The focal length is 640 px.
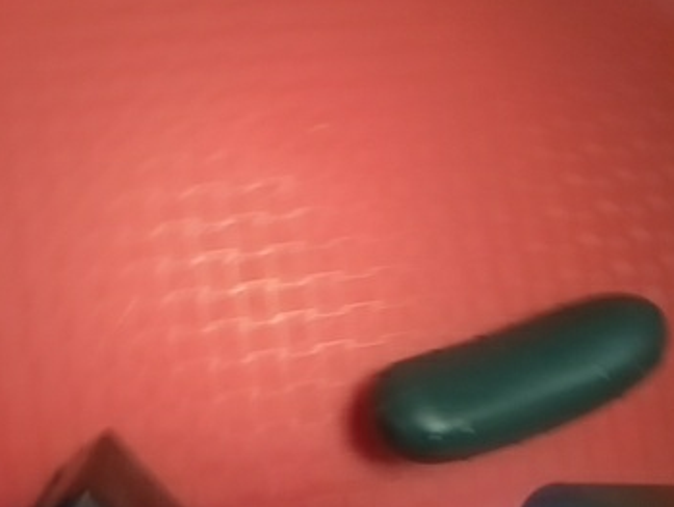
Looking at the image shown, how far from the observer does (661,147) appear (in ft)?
0.673

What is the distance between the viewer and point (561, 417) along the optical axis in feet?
0.519

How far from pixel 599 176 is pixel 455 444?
0.308 ft

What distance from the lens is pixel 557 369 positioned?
15.6 centimetres

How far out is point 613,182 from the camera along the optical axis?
196 millimetres

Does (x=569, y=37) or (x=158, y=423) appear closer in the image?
(x=158, y=423)

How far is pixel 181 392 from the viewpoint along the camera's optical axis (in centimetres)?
14.5

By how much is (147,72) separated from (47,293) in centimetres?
6.2

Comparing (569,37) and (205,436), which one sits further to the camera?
(569,37)

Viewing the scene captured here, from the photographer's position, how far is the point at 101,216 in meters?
0.148

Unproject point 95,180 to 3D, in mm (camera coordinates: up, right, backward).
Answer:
(19, -58, -150)

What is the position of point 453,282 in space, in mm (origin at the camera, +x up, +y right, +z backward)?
(-8, 30, -173)

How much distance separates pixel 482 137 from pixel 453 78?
1.8 cm

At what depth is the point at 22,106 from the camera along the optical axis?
14.9 centimetres

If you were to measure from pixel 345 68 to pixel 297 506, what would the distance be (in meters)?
0.114

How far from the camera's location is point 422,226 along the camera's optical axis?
0.174 meters

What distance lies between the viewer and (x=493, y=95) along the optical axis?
0.624 ft

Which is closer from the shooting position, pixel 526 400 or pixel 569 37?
pixel 526 400

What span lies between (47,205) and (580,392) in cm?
13.5

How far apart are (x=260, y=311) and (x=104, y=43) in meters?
0.079

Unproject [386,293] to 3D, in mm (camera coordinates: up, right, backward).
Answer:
(-10, 13, -166)
